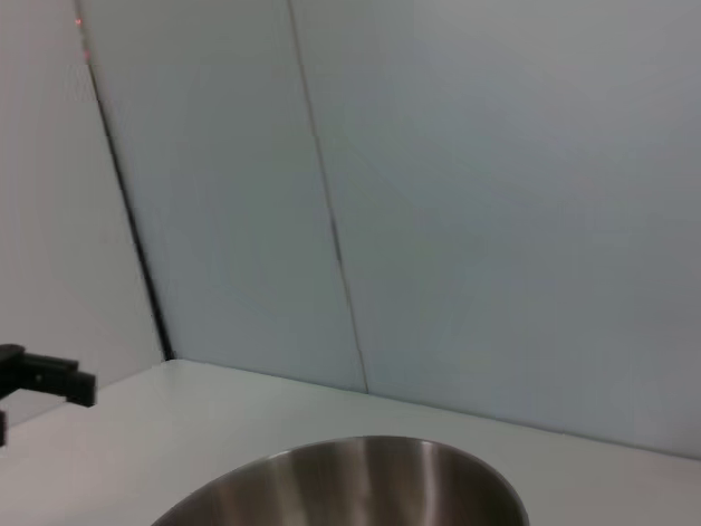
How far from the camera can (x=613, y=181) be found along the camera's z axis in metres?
0.502

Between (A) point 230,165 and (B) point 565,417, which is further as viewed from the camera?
(A) point 230,165

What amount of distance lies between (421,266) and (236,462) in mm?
259

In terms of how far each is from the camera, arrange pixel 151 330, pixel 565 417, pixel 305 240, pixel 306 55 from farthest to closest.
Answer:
pixel 151 330 → pixel 305 240 → pixel 306 55 → pixel 565 417

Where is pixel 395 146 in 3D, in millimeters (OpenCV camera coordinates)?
(42, -107, 623)

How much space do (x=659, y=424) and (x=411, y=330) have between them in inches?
9.43

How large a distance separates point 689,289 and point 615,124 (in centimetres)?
13.0

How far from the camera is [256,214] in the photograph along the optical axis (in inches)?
30.96

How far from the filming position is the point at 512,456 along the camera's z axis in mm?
575

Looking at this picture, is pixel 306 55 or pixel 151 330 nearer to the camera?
pixel 306 55

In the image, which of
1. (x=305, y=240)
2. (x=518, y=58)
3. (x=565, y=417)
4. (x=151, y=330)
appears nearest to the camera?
(x=518, y=58)

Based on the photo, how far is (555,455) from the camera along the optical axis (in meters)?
0.565

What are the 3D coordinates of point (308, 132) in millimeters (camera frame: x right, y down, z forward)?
(-43, -133, 690)

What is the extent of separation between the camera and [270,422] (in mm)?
728

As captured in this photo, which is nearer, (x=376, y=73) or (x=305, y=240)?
(x=376, y=73)

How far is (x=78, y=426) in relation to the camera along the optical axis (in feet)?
2.703

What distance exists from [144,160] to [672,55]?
66.6 centimetres

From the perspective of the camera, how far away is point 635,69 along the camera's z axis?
1.537ft

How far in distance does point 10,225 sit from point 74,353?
188 mm

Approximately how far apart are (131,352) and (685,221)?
756 millimetres

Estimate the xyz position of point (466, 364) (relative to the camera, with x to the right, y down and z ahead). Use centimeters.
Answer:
(11.1, 9.7, 64.7)

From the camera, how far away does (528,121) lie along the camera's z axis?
1.742ft

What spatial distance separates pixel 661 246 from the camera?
1.616ft
